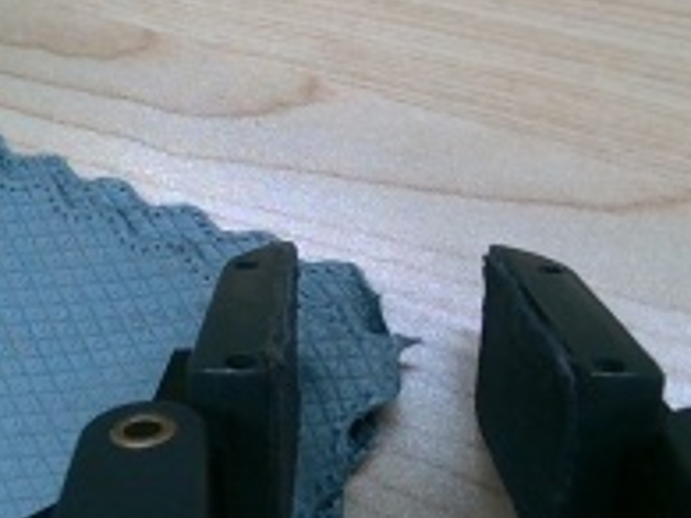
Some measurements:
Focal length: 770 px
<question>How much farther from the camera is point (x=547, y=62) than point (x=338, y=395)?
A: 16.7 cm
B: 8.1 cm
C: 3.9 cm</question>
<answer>C</answer>
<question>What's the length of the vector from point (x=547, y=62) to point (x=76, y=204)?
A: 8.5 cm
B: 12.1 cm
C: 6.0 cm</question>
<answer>A</answer>
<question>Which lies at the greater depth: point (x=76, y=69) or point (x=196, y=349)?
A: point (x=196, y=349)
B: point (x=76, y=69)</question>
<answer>B</answer>
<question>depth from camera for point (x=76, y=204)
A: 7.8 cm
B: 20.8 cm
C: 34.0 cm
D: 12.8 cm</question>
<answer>D</answer>
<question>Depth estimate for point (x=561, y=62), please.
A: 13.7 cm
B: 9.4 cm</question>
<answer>A</answer>
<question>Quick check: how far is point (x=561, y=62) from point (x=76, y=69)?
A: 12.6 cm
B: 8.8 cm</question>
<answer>B</answer>
